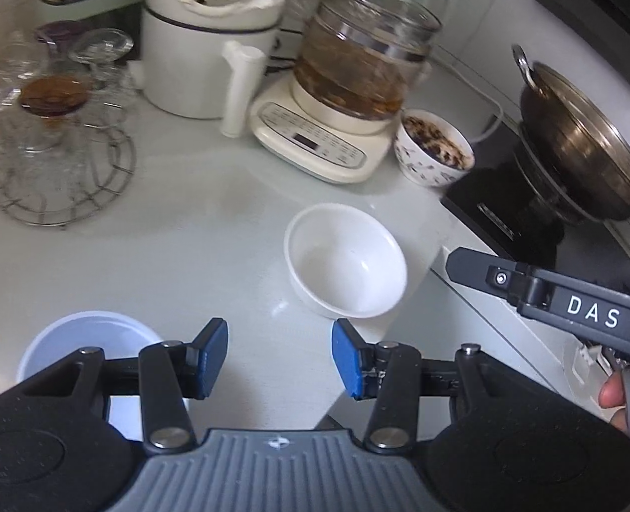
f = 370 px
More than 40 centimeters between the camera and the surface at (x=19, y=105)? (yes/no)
No.
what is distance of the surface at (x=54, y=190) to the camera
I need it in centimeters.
29.9 centimeters.
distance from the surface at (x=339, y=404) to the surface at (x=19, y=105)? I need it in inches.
14.3 inches.
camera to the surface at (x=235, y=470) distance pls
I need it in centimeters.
5.2 centimeters.
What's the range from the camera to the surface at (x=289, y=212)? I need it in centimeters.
40.5 centimeters.
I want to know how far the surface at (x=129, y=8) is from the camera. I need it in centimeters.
35.7 centimeters.
